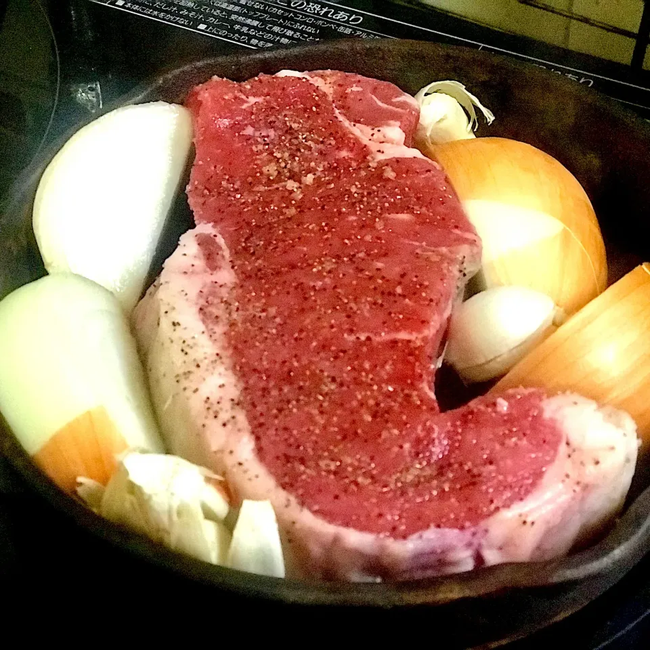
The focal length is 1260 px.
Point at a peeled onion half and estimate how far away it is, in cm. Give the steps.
Pixel: (112, 195)
Opposite edges: (76, 272), (157, 101)
Size in the image = √((157 − 76)² + (272 − 101)²) = 189 px
Actual size ≈ 7.1 cm
Depth = focal length × actual size / size in the image = 1260 × 7.1 / 189 = 47.3 cm
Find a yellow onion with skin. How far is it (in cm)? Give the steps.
Pixel: (528, 219)
Opposite edges: (460, 140), (593, 297)
Size in the image = √((593 − 460)² + (297 − 140)²) = 206 px
Actual size ≈ 7.5 cm
Depth = focal length × actual size / size in the image = 1260 × 7.5 / 206 = 45.9 cm
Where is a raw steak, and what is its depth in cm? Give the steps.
Pixel: (355, 347)
Opposite edges: (193, 91), (489, 562)
Size in the image = √((489 − 193)² + (562 − 91)²) = 556 px
Actual size ≈ 17.9 cm
Depth = focal length × actual size / size in the image = 1260 × 17.9 / 556 = 40.6 cm
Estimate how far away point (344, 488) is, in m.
0.375
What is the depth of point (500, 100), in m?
0.527
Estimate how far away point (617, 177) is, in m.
0.498
